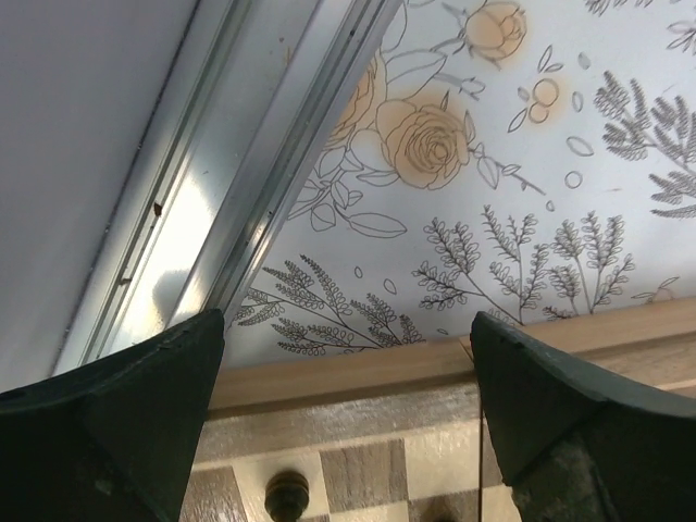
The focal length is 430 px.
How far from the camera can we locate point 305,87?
0.141 m

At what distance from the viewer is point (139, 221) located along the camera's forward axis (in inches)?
7.32

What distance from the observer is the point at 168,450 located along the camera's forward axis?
0.104 meters

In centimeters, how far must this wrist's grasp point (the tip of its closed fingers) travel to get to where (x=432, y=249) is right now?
4.0

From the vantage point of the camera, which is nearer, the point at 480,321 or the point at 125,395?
the point at 125,395

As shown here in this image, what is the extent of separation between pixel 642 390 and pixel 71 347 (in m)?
0.225

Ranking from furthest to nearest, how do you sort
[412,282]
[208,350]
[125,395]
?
[412,282] > [208,350] > [125,395]

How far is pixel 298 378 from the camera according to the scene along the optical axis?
14.7 centimetres

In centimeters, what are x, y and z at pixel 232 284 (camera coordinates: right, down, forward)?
(-4.3, 0.7, 15.4)

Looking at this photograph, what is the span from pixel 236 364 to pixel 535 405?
10.6 cm

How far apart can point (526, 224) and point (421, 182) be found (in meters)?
0.043

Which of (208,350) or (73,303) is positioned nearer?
(208,350)

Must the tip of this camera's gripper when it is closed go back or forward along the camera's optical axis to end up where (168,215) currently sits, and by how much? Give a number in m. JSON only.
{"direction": "forward", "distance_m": 0.037}

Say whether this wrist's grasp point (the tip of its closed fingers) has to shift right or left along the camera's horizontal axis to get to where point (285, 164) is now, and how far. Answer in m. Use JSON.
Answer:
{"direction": "left", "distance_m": 0.020}

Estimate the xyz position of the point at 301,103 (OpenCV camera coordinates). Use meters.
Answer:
(-0.016, -0.054, 0.142)

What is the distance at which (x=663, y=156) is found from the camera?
0.489 feet

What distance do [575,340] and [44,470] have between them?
163 millimetres

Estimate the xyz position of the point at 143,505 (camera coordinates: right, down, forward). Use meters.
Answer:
(-0.046, 0.053, 0.092)

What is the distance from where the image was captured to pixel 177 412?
110 millimetres

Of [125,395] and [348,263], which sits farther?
[348,263]

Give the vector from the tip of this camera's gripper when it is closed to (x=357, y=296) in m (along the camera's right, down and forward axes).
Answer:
(0.005, -0.008, 0.005)

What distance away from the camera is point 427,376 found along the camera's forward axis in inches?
5.69

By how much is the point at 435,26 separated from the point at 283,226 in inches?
3.05

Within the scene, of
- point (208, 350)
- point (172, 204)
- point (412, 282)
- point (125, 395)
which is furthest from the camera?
point (172, 204)

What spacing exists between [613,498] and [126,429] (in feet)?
0.296

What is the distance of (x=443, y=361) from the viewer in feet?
0.486

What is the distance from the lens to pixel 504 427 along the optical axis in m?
0.115
